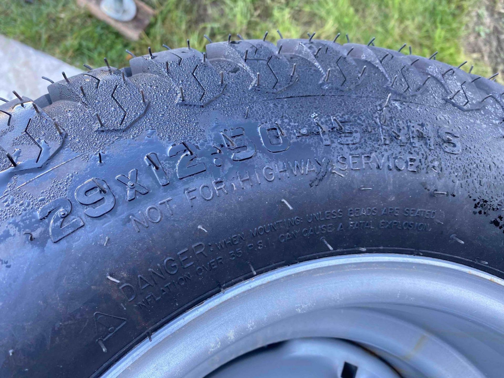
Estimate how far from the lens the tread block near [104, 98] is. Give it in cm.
~49.9 centimeters.
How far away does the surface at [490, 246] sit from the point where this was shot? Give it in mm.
~525 millimeters.
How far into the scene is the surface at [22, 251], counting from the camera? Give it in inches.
~17.6 inches.
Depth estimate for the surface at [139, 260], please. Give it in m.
~0.457 meters.
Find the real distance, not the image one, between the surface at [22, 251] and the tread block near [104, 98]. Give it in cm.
~12.8 centimeters.
